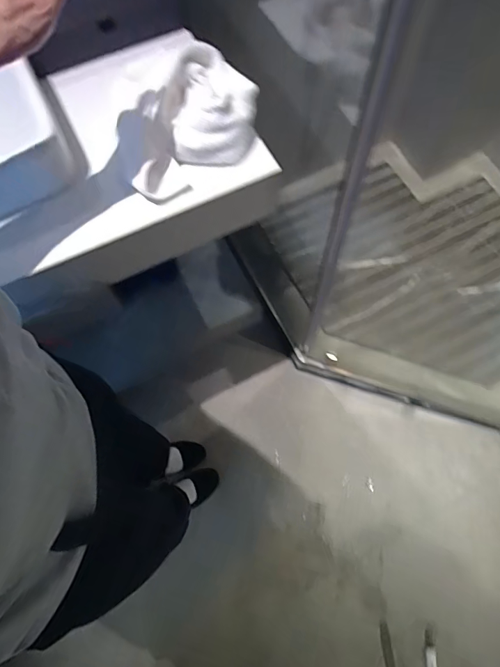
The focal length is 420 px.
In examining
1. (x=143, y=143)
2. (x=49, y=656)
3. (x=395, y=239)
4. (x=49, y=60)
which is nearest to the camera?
(x=143, y=143)

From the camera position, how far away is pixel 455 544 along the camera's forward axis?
1112mm

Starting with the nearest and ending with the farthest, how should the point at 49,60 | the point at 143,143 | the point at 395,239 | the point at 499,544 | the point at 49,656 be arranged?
the point at 143,143 → the point at 49,60 → the point at 49,656 → the point at 499,544 → the point at 395,239

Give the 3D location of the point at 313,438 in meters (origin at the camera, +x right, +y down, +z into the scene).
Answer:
(0.190, 0.315, 1.254)

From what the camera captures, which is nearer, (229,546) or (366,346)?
(229,546)

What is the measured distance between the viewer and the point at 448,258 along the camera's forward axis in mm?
1382

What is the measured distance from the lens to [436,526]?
1129mm

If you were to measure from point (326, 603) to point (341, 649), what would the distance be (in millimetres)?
102

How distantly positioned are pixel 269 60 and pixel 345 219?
2.501 feet

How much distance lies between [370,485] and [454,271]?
73.2 cm

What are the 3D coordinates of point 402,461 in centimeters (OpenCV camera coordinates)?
(43.6, 36.8, 120.2)

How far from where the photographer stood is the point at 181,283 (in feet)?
3.383

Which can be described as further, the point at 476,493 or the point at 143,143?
the point at 476,493

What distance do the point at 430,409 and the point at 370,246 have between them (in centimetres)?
57.9

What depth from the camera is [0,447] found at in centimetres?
22.5

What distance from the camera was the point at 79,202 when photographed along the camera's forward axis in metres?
0.571

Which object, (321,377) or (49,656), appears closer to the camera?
(49,656)

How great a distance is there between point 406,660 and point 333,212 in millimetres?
1295

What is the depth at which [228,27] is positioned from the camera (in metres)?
0.840

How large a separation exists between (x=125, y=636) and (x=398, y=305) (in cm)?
118.3

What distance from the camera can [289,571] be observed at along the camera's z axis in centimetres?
110.9

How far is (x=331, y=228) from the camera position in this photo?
4.659ft

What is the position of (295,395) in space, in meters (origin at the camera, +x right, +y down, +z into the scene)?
(0.139, 0.190, 1.281)
